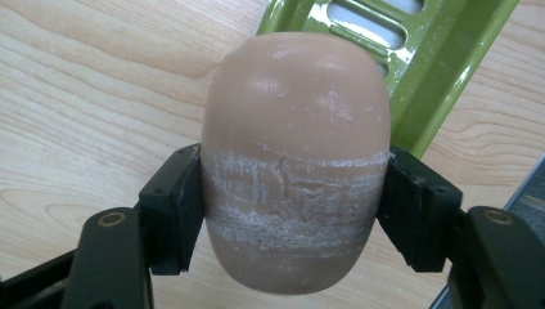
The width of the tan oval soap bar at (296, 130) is 2.0 in.
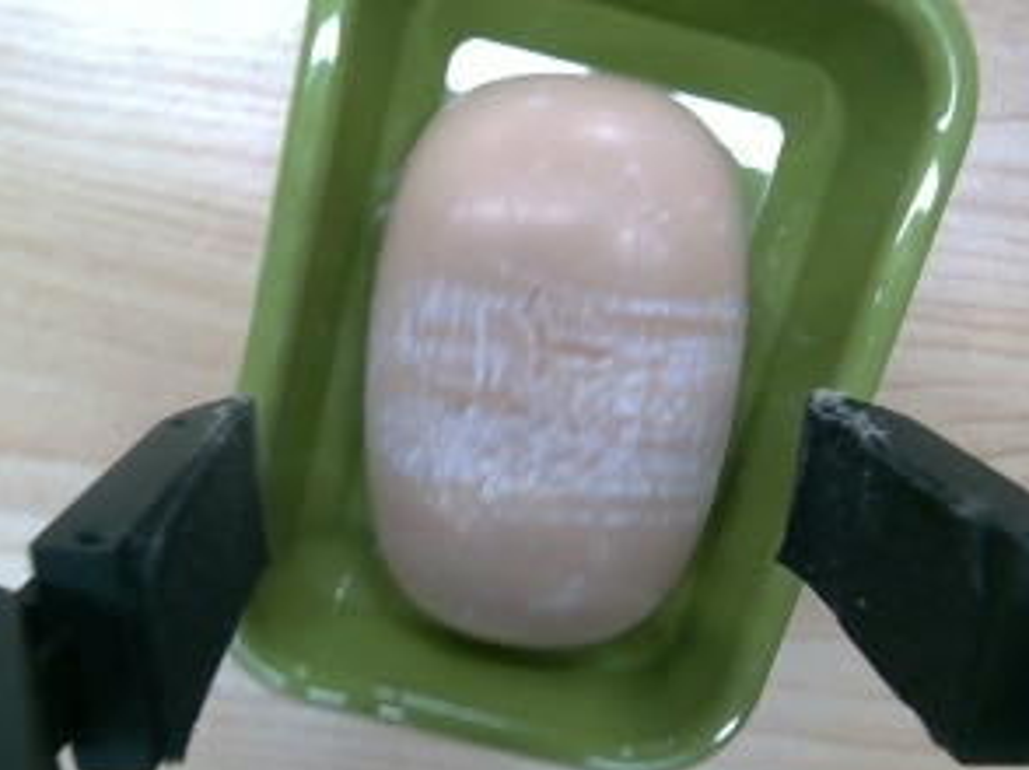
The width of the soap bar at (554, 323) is 2.1 in.
